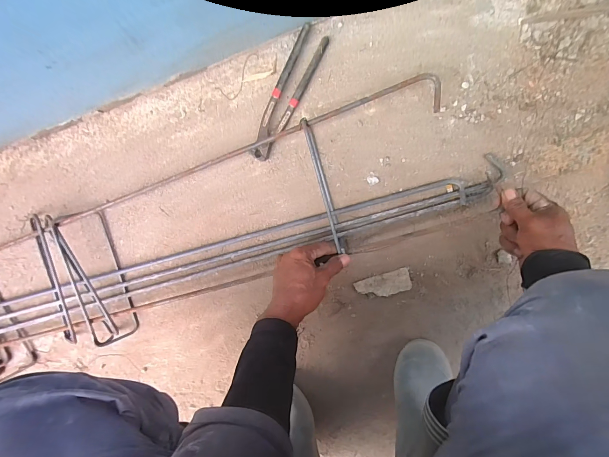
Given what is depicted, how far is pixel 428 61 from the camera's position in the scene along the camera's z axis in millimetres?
494

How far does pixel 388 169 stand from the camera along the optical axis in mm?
529

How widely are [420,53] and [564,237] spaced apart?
1.112 ft

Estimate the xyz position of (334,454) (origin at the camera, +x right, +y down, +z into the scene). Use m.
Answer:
(0.056, 0.420, 0.577)

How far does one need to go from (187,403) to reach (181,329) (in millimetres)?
146

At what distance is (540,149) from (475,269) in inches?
8.85

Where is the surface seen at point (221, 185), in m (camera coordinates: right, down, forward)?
(-0.145, -0.074, 0.539)

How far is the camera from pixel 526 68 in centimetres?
49.0

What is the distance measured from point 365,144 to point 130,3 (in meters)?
0.362

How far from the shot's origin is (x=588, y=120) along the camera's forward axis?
1.638ft

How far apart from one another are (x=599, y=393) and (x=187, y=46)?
529 millimetres

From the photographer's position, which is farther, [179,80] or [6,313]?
[6,313]

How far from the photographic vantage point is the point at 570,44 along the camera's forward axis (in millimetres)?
476

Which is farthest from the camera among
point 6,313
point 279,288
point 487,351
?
point 6,313

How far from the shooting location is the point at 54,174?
0.545 m

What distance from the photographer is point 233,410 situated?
12.30 inches

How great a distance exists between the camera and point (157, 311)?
576mm

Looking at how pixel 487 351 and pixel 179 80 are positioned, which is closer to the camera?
pixel 487 351

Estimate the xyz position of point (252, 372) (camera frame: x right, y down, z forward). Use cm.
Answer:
(-5.9, 16.5, 35.5)

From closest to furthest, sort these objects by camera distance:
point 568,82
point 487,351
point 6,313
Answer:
point 487,351 < point 568,82 < point 6,313

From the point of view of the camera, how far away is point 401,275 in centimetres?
55.2

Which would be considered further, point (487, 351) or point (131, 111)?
point (131, 111)

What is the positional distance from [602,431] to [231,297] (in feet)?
1.637
